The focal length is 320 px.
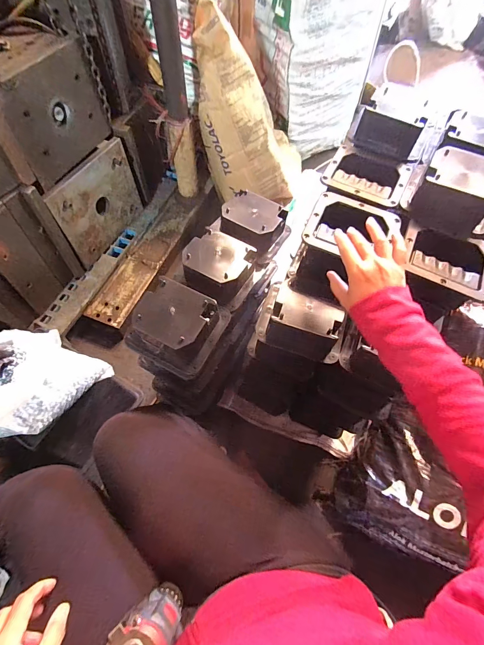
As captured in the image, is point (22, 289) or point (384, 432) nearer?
point (384, 432)

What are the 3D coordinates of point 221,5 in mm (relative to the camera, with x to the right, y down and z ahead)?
(-63, -978, 978)

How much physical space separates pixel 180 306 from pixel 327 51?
46.66 inches

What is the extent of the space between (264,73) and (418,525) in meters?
1.577

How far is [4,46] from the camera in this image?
0.729 metres

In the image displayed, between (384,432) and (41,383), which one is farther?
(384,432)

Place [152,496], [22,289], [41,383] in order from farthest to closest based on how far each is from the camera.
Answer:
[22,289] → [41,383] → [152,496]

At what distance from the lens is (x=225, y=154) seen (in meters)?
1.100

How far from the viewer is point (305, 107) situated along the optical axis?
4.210 feet

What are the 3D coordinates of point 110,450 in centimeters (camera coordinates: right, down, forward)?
(-21.0, 20.5, 50.8)

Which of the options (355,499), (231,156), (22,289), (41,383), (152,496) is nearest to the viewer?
(152,496)

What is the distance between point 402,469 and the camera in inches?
27.82

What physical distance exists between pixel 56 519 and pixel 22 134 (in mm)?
812

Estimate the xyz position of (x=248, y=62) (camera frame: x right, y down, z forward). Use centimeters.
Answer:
(1.9, -77.8, 94.9)

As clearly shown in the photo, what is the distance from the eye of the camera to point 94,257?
1055 mm

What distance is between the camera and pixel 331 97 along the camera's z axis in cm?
128.2

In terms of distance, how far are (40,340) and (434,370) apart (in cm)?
63.2

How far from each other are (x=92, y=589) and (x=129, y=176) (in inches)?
42.61

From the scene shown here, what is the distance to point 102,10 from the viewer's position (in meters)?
0.835

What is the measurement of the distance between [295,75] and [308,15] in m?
0.166

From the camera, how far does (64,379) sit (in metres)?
0.619

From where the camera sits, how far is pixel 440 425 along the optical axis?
34.9cm

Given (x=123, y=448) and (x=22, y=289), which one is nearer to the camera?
(x=123, y=448)
